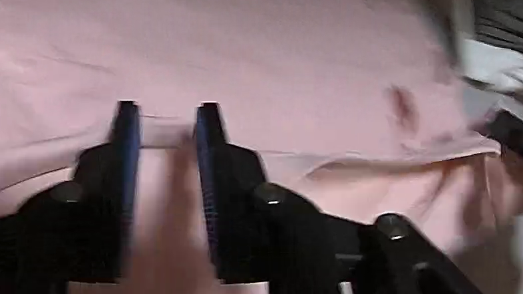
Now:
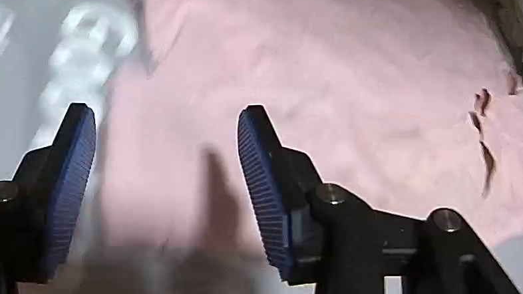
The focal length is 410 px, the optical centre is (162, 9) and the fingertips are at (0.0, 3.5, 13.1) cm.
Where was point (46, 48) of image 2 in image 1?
out of view
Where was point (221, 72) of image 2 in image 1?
[22, 128]
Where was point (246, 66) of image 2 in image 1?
[53, 115]
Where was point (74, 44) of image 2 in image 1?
out of view
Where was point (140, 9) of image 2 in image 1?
out of view
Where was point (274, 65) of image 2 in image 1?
[93, 108]
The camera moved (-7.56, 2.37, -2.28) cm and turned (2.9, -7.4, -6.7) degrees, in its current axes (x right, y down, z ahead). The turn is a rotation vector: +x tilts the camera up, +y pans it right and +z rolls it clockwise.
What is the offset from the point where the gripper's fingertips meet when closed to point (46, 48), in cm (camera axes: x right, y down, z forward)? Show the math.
Match in image 1: out of view, so can't triangulate
Estimated depth ≈ 17.7 cm
Right of the camera ≈ -5.2 cm
Down from the camera ≈ 1.8 cm
Offset = (right, down, depth) − fingertips = (-5.2, 1.8, 17.7) − (0.0, 3.5, 13.1) = (-5.2, -1.7, 4.6) cm
If I closed now, would that point be between the fingertips? no
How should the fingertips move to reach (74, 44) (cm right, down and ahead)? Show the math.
Match in image 1: out of view, so can't triangulate
Estimated depth ≈ 18.5 cm
Right of the camera = (x − centre x) × depth ÷ focal length = (74 − 162) × 18.5 ÷ 410 = -4.0 cm
Down from the camera = (y − centre y) × depth ÷ focal length = (44 − 9) × 18.5 ÷ 410 = 1.6 cm
Offset = (right, down, depth) − fingertips = (-4.0, 1.6, 18.5) − (0.0, 3.5, 13.1) = (-4.0, -1.9, 5.4) cm
If I closed now, would that point be between the fingertips? no
